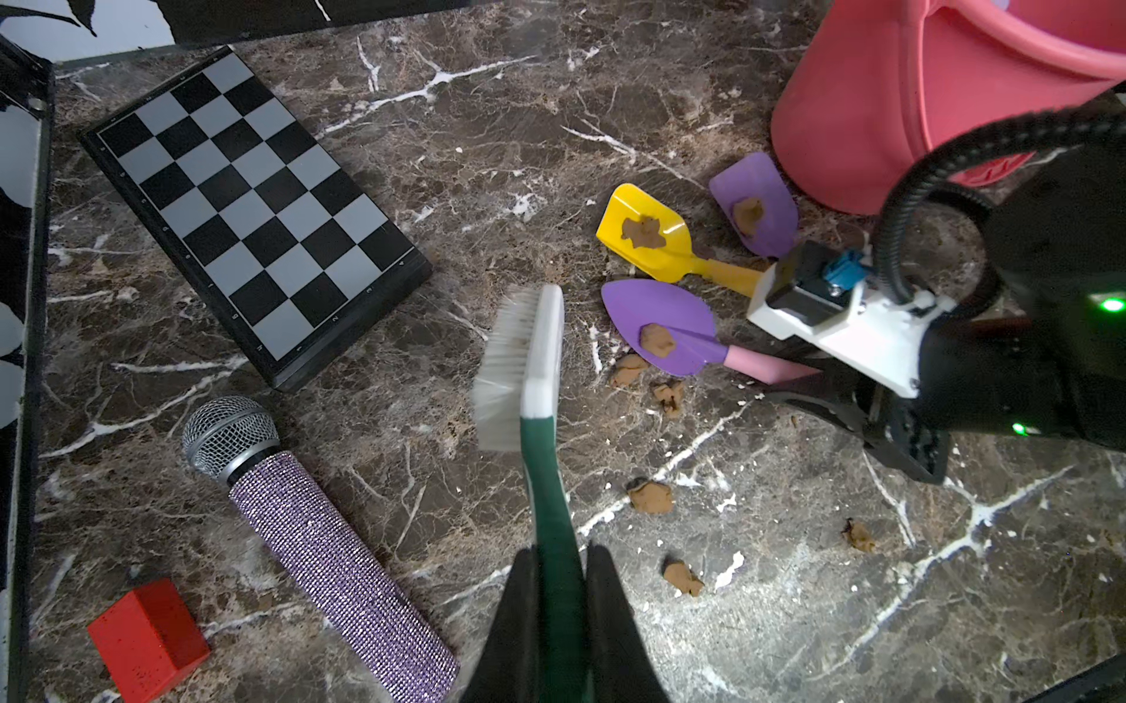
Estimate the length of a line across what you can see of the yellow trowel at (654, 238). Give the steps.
Physical size ≈ 12.8 cm
Edge pixels: (607, 207), (730, 289)
Size in the image = sqrt((730 - 607)^2 + (289 - 207)^2) = 148 px
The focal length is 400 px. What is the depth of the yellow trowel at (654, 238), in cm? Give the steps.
Distance = focal length * physical size / size in the image = 400 * 12.8 / 148 = 34.6 cm
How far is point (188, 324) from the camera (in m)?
0.32
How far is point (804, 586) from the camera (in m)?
0.29
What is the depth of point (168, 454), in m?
0.29
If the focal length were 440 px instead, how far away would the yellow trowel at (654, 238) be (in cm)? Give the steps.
Distance = focal length * physical size / size in the image = 440 * 12.8 / 148 = 38.1 cm
